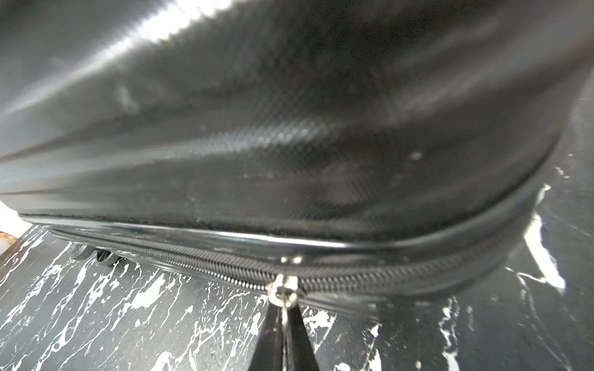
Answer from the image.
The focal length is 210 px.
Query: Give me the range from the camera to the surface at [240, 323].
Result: Around 17.6 cm.
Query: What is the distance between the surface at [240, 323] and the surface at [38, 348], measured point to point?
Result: Just about 27.2 cm.
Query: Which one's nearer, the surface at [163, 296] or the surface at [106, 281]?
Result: The closer one is the surface at [163, 296].
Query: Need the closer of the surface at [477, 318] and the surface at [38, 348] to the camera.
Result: The surface at [477, 318] is closer.
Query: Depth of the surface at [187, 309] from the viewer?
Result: Approximately 19.9 cm.
